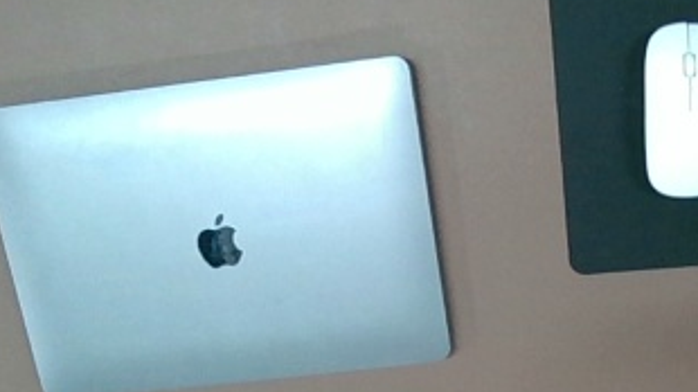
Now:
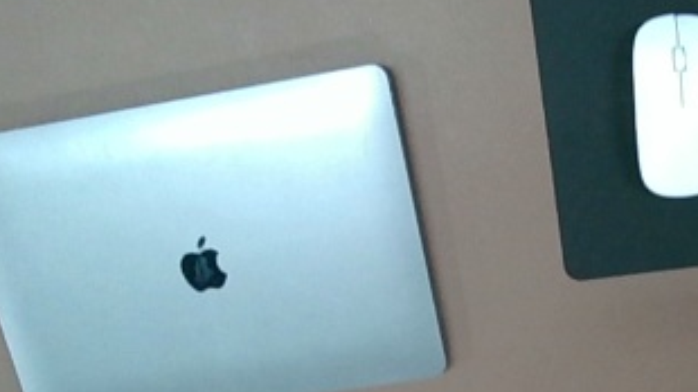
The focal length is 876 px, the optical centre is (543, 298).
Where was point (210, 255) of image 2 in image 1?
[227, 233]
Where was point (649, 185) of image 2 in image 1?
[655, 185]
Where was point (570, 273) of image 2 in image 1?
[574, 266]
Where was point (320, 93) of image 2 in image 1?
[343, 81]
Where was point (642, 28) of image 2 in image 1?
[655, 34]
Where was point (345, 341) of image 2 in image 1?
[353, 323]
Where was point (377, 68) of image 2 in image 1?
[399, 60]
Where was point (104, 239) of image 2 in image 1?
[124, 213]
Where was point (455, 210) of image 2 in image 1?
[467, 201]
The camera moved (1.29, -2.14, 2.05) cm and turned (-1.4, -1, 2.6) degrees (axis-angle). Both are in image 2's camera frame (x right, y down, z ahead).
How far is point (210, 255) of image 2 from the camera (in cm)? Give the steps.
In image 1: (227, 233)
Lens distortion: small
Without the rotation = (227, 233) rotated by (1.4, 1, -2.6) degrees = (240, 226)
Disparity in x = 240 − 210 = 30 px
Pixels from centre = 240 − 543 = -303 px
Depth = (focal length × move right − pixels from centre × move ahead) / disparity = (876 × 1.29 − (-303) × 2.05) / 30 = (1130.04 − (-621.15)) / 30 = 1751.19 / 30 = 58.4 cm
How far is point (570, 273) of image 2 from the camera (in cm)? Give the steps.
In image 1: (574, 266)
Lens distortion: small
Without the rotation = (574, 266) rotated by (1.4, 1, -2.6) degrees = (587, 243)
Disparity in y = 243 − 273 = -30 px
Pixels from centre = 243 − 298 = -55 px
Depth = (focal length × move down − pixels from centre × move ahead) / disparity = (876 × (-2.14) − (-55) × 2.05) / (-30) = (-1874.64 − (-112.75)) / (-30) = -1761.89 / (-30) = 58.7 cm
